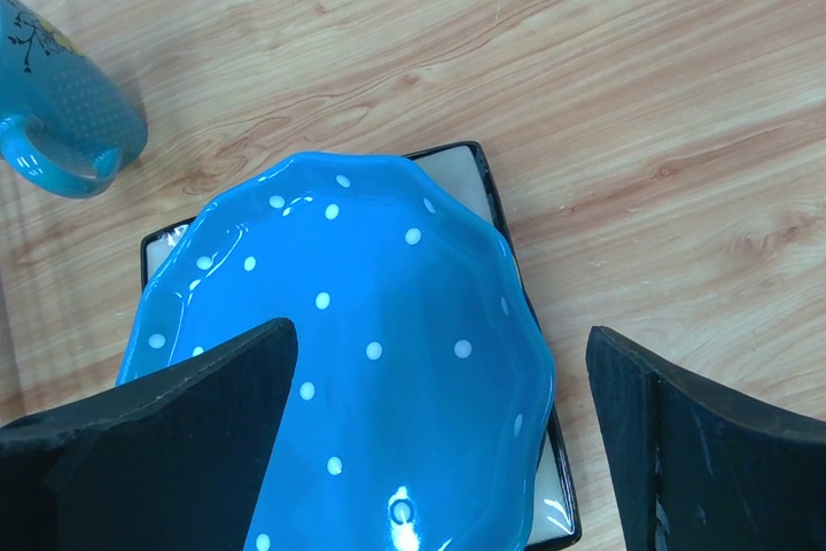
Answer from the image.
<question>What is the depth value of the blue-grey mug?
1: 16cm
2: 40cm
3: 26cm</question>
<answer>3</answer>
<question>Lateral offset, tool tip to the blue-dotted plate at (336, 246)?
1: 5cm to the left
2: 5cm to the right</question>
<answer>1</answer>
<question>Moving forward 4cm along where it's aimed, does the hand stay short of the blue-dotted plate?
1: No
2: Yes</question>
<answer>2</answer>
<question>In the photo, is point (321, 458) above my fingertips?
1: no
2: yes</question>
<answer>1</answer>
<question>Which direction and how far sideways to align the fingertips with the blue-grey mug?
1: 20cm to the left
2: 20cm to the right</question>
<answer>1</answer>
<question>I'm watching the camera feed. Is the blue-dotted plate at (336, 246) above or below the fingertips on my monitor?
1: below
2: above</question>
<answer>2</answer>
